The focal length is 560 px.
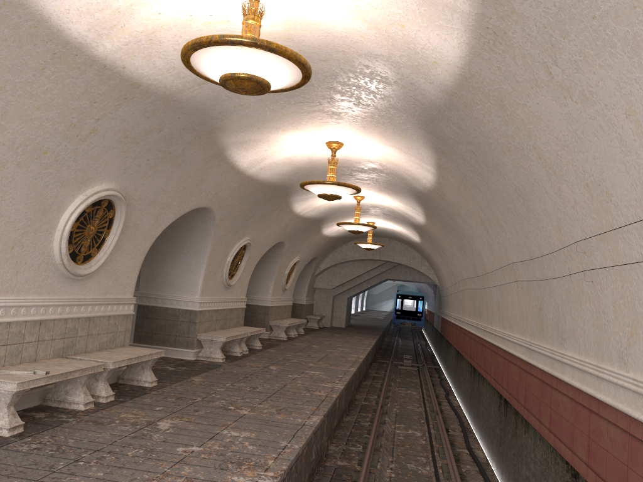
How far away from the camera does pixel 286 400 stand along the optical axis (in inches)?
312

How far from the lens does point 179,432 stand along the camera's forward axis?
576cm

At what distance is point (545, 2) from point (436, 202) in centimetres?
752

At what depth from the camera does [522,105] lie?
13.8 feet

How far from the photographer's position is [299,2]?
15.5 ft

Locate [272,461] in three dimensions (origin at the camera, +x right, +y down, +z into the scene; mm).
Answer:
(-451, 2021, 5099)

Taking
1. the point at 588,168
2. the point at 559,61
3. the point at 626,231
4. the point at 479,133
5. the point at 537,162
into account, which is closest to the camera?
the point at 559,61

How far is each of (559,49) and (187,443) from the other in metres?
4.64

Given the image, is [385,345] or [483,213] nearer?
[483,213]

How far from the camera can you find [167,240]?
435 inches

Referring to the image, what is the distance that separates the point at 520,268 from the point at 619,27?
455cm

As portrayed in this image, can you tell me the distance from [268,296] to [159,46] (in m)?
12.3

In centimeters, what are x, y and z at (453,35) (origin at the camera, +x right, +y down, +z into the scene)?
(99, -155, 419)

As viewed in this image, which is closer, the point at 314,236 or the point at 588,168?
the point at 588,168

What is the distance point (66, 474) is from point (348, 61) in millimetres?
4522

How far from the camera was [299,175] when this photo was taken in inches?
436

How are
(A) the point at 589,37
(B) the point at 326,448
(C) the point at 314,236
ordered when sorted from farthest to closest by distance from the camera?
(C) the point at 314,236 → (B) the point at 326,448 → (A) the point at 589,37

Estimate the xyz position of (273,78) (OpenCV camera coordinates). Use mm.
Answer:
(-364, -1229, 4216)

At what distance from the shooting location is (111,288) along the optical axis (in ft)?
25.5

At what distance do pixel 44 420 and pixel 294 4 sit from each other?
4.79m

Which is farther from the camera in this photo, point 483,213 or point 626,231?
point 483,213

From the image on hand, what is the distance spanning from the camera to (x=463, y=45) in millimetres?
4211

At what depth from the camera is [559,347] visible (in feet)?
17.9
